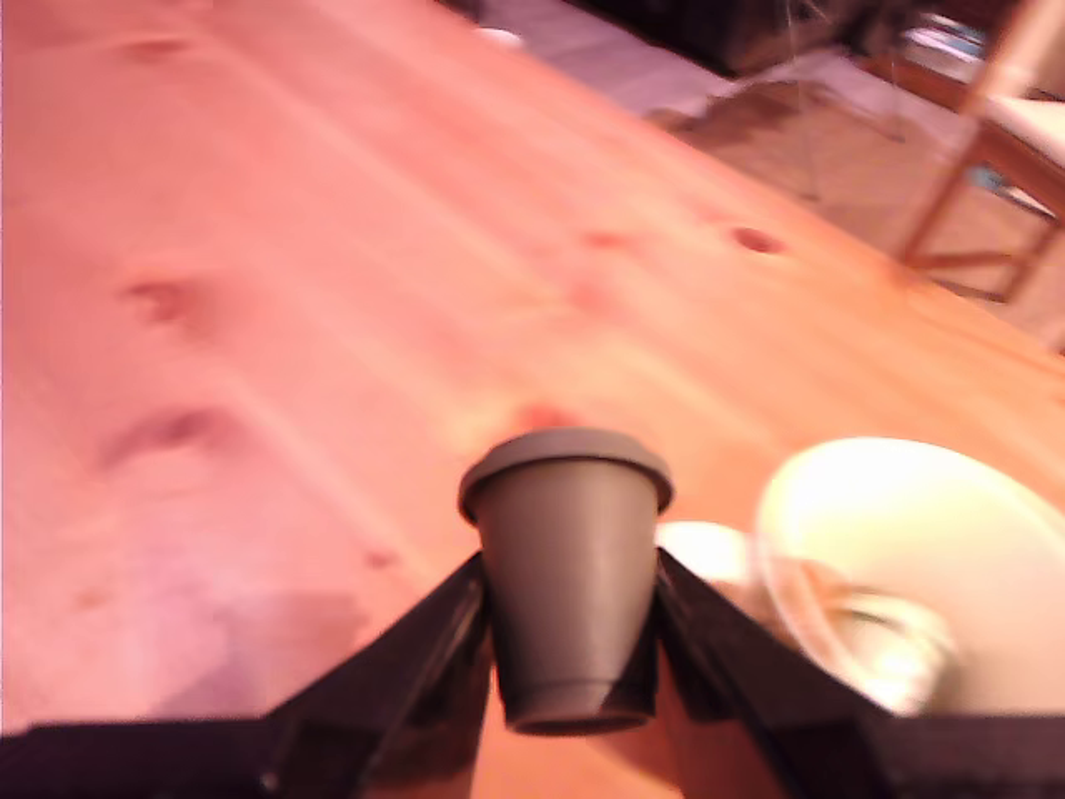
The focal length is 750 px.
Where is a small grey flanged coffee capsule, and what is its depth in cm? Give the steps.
Pixel: (566, 575)
Opposite edges: (566, 428), (566, 734)
Apparent size = 734 − 428 = 306 px
Real size ≈ 4.5 cm
Distance = focal length × real size / apparent size = 750 × 4.5 / 306 = 11.0 cm
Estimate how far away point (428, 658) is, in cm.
9.0
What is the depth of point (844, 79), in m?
2.531
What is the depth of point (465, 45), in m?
0.503
